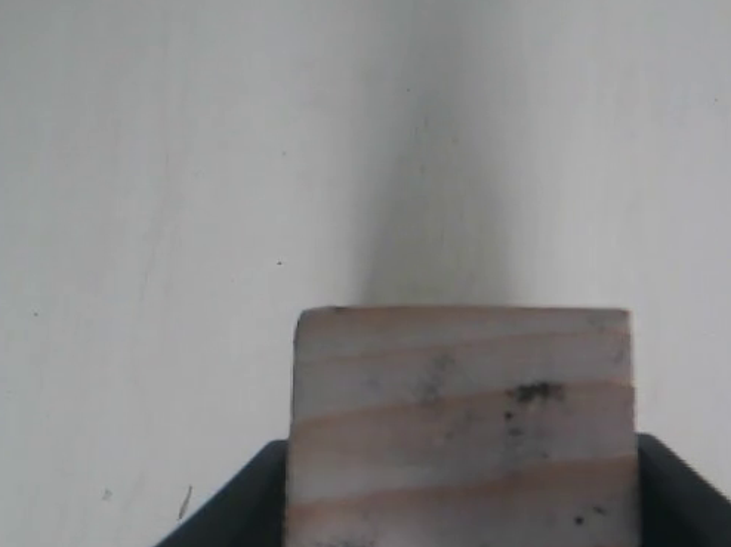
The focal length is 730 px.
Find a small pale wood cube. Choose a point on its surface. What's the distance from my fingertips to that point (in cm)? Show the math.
Where the fingertips would meet: at (461, 495), depth ≈ 12.0 cm
Small pale wood cube: at (463, 479), depth ≈ 9.9 cm
Ahead = object depth - fingertip depth = 9.9 - 12.0 = -2.1 cm
Right of the fingertips ≈ 0.0 cm
Down from the fingertips ≈ -0.8 cm
Straight-line distance = √(ahead² + right² + down²) = √((-2.1)² + 0.0² + (-0.8)²) = 2.2 cm
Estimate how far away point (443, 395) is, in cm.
10.1
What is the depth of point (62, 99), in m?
0.358
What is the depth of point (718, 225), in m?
0.363
